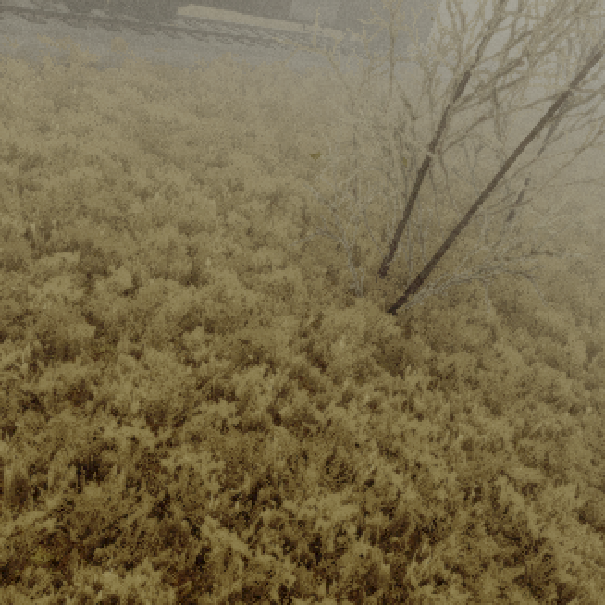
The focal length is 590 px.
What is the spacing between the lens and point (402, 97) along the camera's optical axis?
27.3ft

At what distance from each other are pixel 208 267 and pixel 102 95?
625 centimetres

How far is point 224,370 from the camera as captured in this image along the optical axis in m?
7.26

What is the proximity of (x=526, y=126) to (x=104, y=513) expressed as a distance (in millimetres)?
24127

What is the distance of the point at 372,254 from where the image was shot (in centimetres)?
998

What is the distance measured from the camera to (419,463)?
6.71 metres

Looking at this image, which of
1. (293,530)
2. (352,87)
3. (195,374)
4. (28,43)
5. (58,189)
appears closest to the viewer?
(293,530)

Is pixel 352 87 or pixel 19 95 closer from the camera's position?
pixel 19 95

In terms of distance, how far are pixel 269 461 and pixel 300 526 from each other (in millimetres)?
668

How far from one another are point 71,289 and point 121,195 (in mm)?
2714

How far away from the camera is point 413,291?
926cm

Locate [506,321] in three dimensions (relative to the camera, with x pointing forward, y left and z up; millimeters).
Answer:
(10264, -3661, -302)

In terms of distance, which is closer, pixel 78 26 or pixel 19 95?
pixel 19 95

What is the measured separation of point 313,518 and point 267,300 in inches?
138

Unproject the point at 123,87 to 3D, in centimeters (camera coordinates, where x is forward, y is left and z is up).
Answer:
(1376, 401, 497)

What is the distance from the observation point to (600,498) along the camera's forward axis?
22.8 ft

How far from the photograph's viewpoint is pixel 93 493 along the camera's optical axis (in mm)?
5099

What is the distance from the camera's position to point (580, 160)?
2175 centimetres

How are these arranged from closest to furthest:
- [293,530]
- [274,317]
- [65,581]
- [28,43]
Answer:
[65,581], [293,530], [274,317], [28,43]

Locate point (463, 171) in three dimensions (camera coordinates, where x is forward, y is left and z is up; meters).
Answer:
(16.77, -4.82, 3.94)

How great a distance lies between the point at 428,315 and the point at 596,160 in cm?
1853

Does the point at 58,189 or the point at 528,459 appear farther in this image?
the point at 58,189

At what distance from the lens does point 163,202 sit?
9.33 metres
